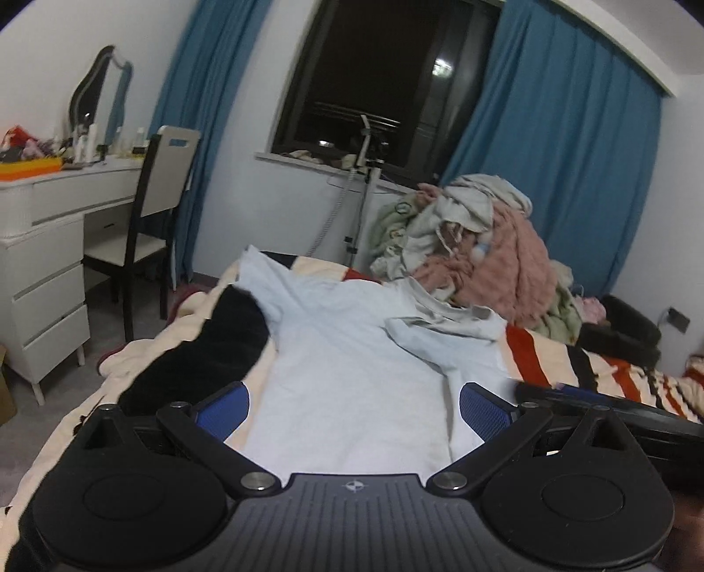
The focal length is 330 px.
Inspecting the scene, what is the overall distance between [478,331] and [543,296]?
85.7 cm

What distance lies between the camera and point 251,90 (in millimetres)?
1501

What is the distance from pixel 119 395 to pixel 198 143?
1.296m

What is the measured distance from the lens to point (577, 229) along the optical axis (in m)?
1.676

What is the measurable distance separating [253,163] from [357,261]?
83.2 cm

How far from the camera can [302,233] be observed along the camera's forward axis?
1.802 meters

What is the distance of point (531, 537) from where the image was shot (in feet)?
0.135

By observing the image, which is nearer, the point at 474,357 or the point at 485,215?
the point at 474,357

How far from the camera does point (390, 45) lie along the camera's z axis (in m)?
1.474

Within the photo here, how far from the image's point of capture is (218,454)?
0.068 meters

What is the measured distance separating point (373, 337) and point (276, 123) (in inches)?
62.86

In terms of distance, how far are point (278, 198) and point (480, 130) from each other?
1181 millimetres

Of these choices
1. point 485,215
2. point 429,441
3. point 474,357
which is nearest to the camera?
point 429,441

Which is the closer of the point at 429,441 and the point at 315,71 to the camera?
the point at 429,441

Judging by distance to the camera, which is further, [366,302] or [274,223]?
[274,223]

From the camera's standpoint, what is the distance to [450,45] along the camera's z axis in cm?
145.0

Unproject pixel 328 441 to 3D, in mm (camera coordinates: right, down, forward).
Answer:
(-32, 142, 329)

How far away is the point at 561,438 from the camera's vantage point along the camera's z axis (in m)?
0.079

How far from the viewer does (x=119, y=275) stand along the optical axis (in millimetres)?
1042

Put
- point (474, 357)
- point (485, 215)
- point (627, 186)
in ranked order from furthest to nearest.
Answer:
point (627, 186) > point (485, 215) > point (474, 357)

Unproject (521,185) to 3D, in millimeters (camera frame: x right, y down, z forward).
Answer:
(933, -701, 1610)

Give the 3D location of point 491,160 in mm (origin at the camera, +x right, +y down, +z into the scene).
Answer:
(730, -805, 1555)

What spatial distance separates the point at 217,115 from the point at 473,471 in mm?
1987
